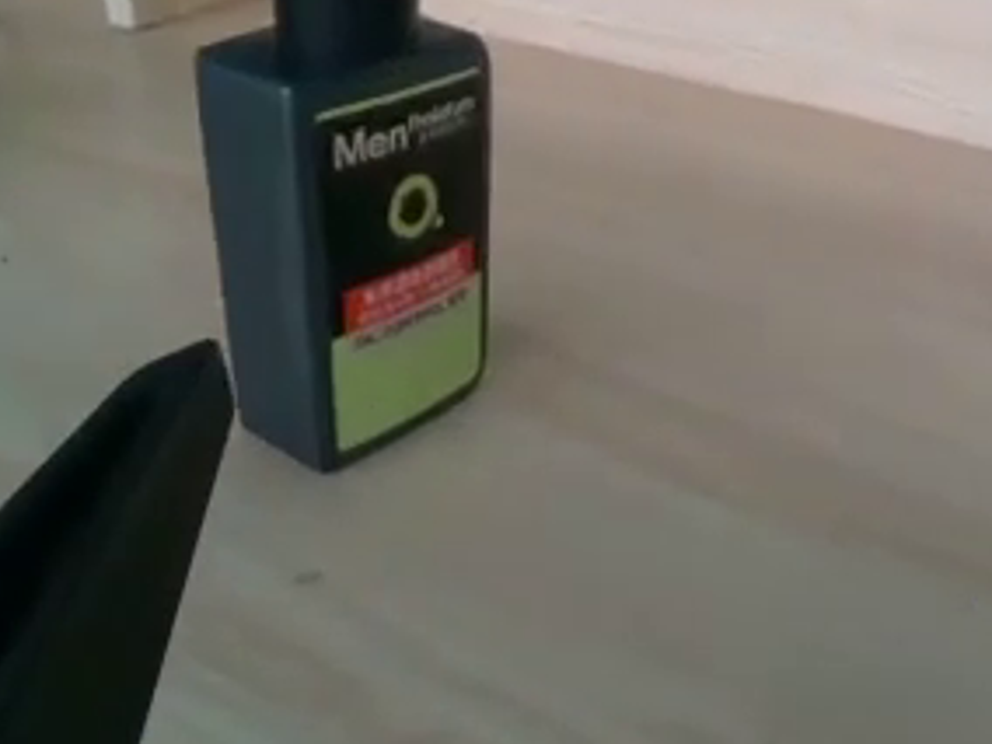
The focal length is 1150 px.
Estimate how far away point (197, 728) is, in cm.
22.8
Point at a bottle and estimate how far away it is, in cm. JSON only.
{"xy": [340, 92], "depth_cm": 24.2}
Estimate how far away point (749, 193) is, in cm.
45.5
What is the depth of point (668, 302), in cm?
38.0
